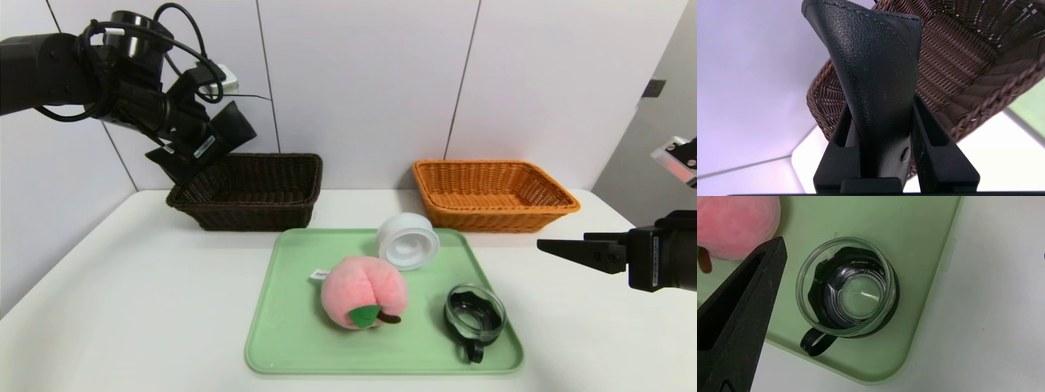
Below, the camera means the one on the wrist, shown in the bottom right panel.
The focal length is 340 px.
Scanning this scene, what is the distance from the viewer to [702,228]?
271 mm

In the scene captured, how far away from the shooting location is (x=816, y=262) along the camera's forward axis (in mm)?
272

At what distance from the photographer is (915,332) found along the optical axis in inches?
11.13

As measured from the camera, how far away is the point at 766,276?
10.2cm

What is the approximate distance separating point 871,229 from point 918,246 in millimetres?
49

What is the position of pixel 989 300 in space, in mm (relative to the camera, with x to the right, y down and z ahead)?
(97, 5, 274)

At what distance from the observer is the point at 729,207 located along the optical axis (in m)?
0.272

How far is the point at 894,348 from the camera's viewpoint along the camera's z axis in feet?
0.941

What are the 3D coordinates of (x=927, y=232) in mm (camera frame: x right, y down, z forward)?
(51, -55, 298)

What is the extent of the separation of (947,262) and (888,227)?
0.065 meters

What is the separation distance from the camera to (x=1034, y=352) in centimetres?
25.7

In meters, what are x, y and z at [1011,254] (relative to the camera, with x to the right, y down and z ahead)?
(0.117, -0.033, 0.276)

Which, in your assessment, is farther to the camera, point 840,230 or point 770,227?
point 840,230

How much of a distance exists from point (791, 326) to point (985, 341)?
0.171 m

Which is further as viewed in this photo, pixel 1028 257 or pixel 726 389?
pixel 1028 257

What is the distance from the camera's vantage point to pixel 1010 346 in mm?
263

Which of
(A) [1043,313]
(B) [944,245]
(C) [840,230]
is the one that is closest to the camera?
(A) [1043,313]

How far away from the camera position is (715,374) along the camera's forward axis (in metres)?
0.073

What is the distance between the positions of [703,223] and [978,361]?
244mm

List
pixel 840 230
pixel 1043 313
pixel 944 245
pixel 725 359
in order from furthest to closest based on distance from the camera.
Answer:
pixel 840 230
pixel 944 245
pixel 1043 313
pixel 725 359

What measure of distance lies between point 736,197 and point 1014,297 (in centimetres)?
24.0

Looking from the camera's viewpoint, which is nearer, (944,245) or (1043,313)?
(1043,313)

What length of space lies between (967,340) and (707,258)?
0.757ft
